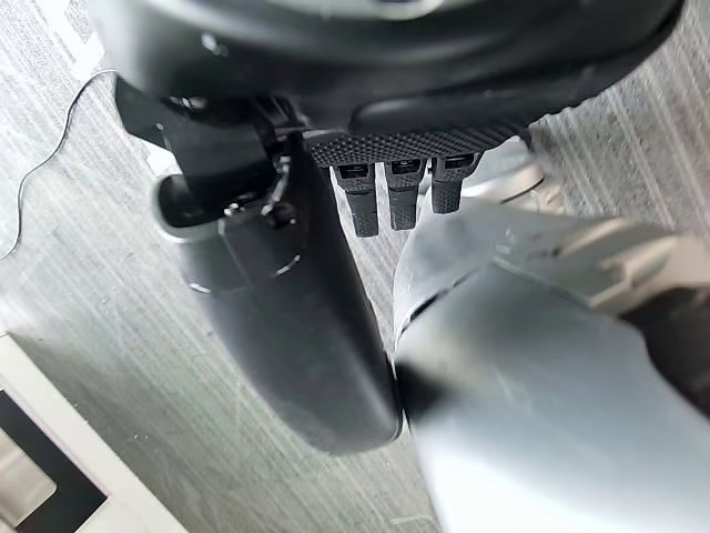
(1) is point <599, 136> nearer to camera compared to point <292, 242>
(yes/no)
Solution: no
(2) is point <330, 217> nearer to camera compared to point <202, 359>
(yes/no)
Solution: yes
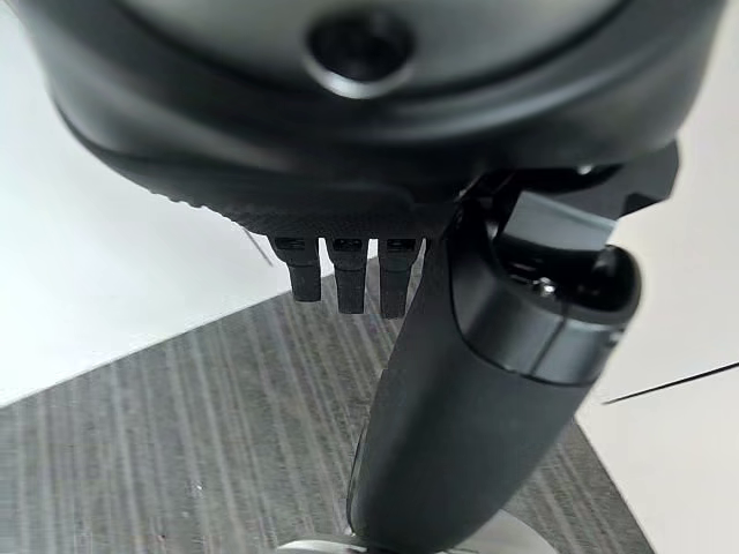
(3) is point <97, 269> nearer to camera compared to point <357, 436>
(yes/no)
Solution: yes
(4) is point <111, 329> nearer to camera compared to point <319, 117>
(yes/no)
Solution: no
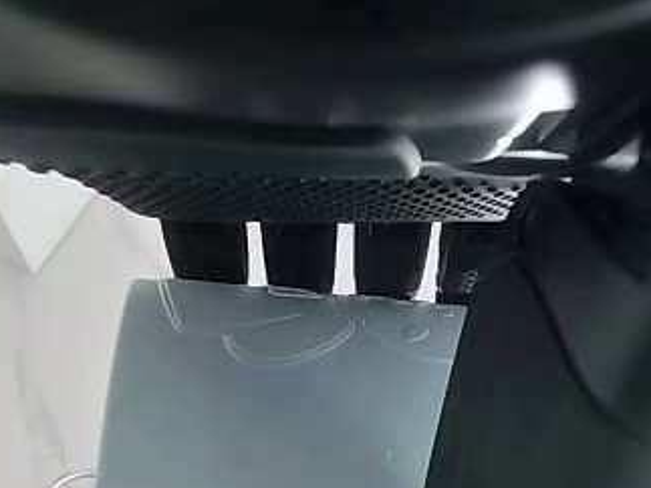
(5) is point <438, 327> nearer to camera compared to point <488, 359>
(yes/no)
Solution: no
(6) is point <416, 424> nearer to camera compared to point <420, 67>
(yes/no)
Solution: no
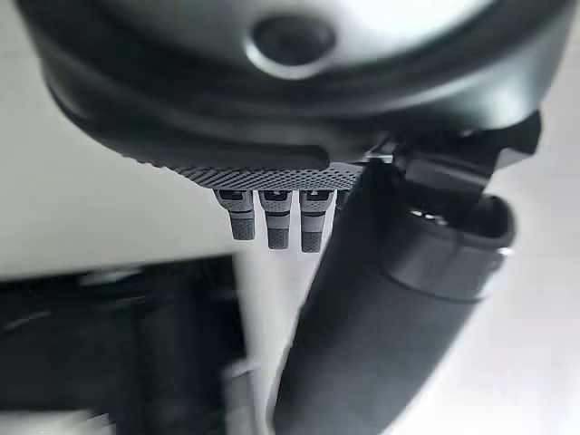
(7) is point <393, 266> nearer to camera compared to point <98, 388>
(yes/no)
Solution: yes
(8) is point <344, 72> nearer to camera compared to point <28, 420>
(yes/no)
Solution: yes
